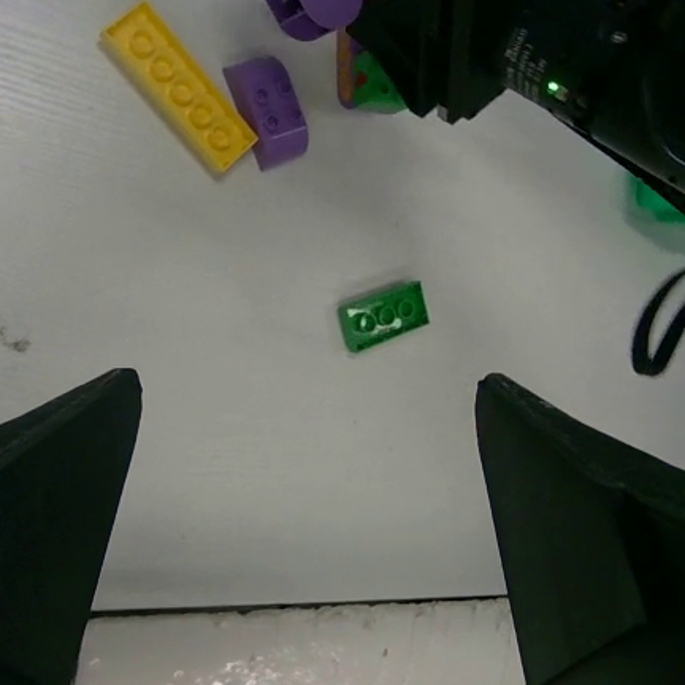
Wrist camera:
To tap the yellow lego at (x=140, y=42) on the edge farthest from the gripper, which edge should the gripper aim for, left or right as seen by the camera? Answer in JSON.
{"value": "left"}
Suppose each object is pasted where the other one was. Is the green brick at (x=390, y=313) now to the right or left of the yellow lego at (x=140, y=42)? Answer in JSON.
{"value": "left"}
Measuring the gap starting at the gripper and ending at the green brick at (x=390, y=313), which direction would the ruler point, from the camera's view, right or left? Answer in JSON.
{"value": "right"}
